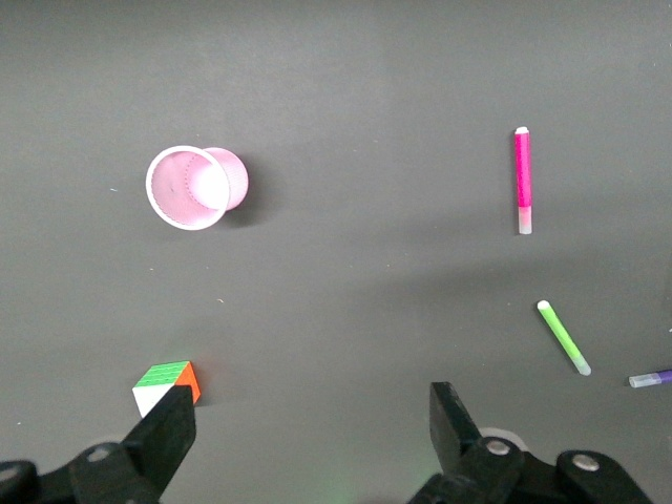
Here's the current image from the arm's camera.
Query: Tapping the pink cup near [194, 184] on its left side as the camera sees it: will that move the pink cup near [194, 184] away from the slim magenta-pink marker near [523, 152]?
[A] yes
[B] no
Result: [B]
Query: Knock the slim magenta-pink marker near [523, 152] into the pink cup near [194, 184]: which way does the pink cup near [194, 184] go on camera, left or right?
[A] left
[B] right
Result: [A]
